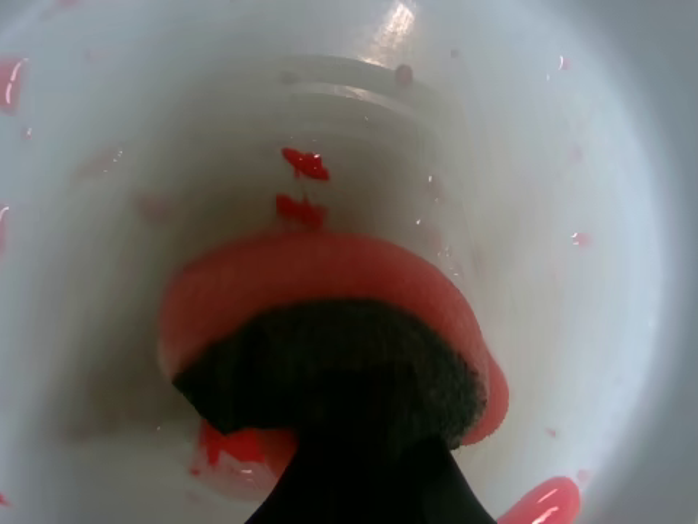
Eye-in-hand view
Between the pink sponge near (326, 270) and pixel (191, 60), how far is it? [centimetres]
4.6
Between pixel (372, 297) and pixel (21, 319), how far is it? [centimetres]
7.0
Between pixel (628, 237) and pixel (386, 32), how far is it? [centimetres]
6.7
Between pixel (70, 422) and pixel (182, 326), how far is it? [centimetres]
3.6
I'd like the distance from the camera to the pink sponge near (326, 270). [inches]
3.4
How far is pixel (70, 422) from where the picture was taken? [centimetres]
10.0
